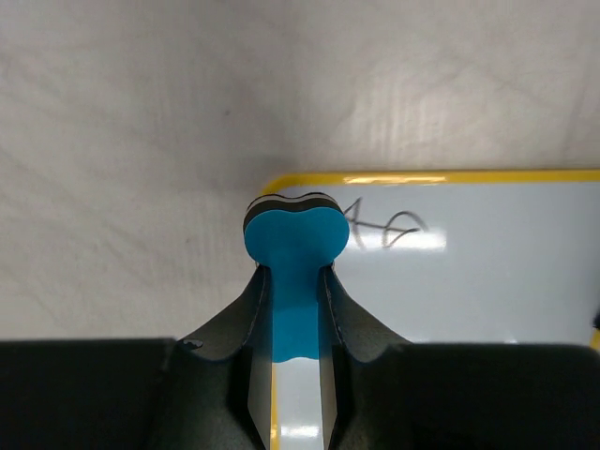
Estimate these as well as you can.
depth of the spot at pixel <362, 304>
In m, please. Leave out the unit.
0.22
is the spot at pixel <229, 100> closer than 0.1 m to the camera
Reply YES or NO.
NO
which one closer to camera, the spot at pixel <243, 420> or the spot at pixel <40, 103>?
spot at pixel <243, 420>
